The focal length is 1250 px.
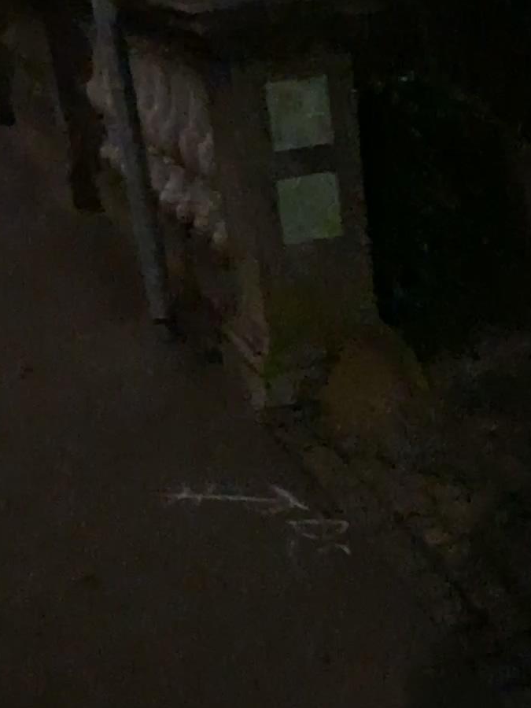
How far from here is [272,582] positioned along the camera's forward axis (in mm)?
2612

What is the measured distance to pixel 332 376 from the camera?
344cm

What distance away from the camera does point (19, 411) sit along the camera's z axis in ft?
12.3

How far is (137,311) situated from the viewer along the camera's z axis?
447 centimetres

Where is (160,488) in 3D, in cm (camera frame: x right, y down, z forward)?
(-26, 33, 311)

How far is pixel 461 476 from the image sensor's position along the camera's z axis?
3035 mm

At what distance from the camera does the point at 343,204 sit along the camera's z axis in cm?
342

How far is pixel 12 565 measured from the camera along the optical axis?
285 cm

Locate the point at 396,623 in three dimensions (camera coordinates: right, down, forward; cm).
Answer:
(26, 53, 241)

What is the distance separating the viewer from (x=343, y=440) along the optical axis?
3.26 m

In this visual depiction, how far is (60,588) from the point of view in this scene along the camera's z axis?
2709 millimetres
